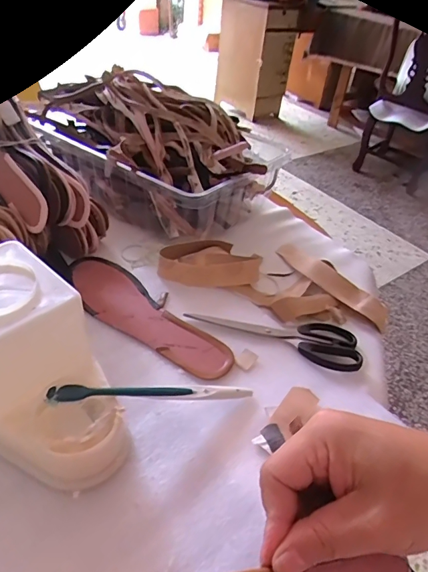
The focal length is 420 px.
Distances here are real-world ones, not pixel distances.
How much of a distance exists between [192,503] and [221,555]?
0.136 feet

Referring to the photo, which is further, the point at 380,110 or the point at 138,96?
the point at 380,110

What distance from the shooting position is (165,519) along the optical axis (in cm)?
31.9

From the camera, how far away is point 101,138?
67.5 centimetres

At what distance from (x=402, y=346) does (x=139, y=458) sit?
1312mm

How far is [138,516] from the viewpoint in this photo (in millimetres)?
320

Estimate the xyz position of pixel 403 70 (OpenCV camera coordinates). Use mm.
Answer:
(1058, -1200, 2343)

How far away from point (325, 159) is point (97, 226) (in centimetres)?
230.4

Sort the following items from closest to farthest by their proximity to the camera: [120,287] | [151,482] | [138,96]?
[151,482], [120,287], [138,96]

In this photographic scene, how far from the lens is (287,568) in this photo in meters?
0.225

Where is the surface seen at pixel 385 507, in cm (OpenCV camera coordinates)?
(8.9, 11.5, 21.8)

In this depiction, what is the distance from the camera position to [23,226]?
0.494 metres

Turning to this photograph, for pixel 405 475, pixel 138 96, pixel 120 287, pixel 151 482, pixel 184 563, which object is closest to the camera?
pixel 405 475

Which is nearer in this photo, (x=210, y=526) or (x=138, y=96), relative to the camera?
(x=210, y=526)

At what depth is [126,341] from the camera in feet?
1.481

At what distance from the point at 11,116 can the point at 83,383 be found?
372mm

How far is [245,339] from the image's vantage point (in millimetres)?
467

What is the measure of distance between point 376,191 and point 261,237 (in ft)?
6.321

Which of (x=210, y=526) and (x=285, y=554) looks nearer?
(x=285, y=554)

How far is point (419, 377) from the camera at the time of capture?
1.358 meters

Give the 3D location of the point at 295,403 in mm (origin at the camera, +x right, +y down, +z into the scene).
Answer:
(79, 114, 407)

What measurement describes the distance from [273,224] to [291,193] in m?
1.677

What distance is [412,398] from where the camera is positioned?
129.4 centimetres
